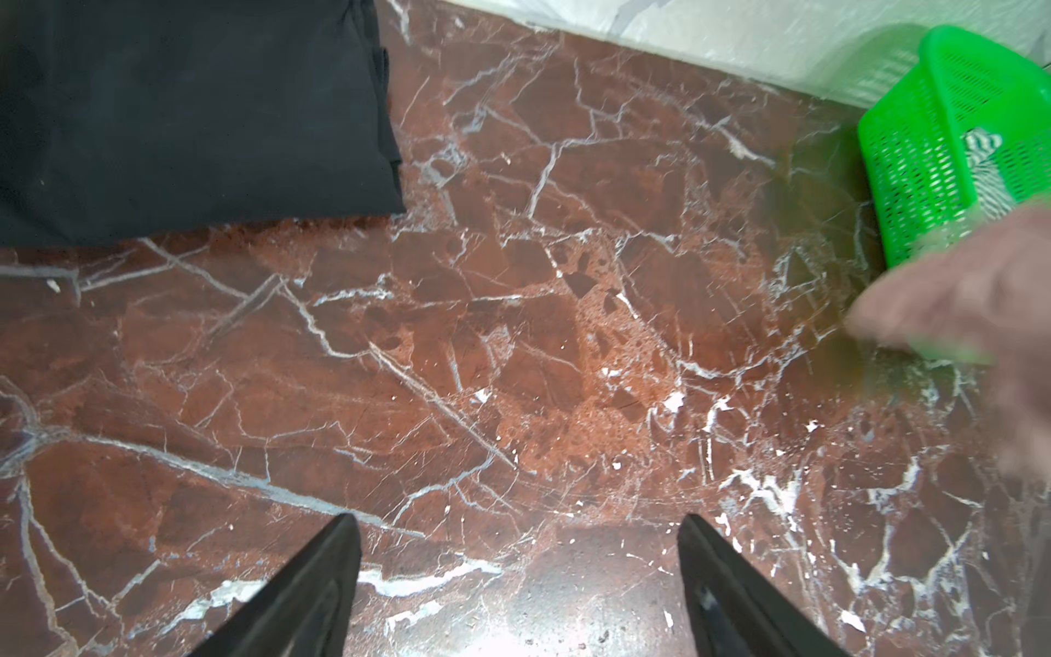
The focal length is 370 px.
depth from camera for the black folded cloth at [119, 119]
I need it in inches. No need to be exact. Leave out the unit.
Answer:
9
